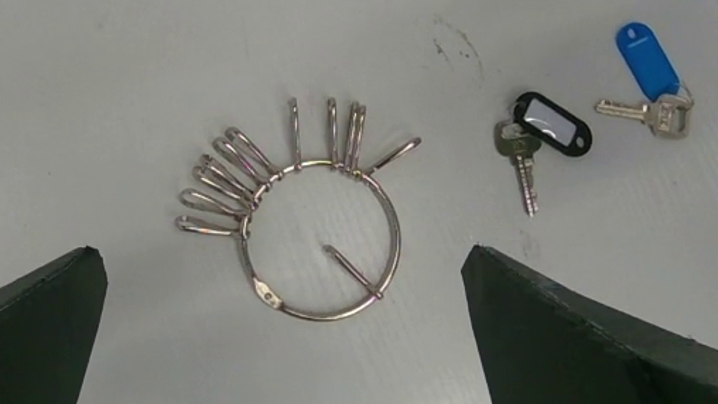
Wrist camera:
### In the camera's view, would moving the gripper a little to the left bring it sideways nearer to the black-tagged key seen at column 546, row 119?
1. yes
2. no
2

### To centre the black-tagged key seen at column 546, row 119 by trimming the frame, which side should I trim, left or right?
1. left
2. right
1

